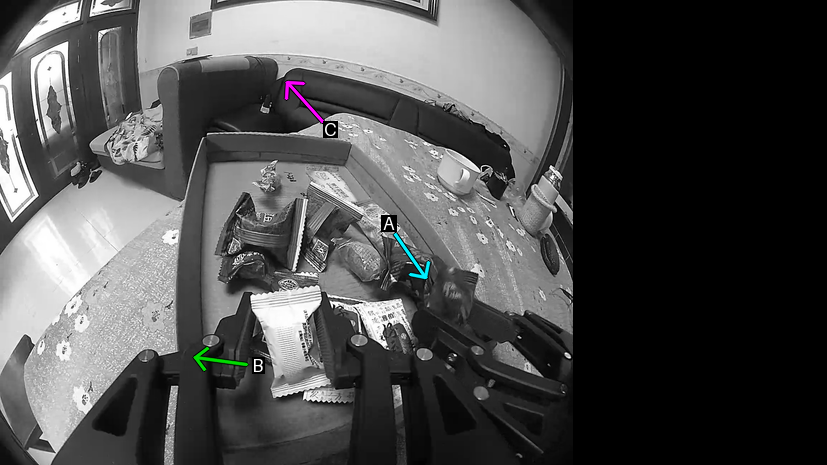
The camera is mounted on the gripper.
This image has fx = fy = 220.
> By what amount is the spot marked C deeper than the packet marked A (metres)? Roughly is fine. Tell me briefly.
The spot marked C sits 1.15 metres further back.
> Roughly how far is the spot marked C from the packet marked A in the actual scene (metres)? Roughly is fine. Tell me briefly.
Best guess: 1.62 metres.
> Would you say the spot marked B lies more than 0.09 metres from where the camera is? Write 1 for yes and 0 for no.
0
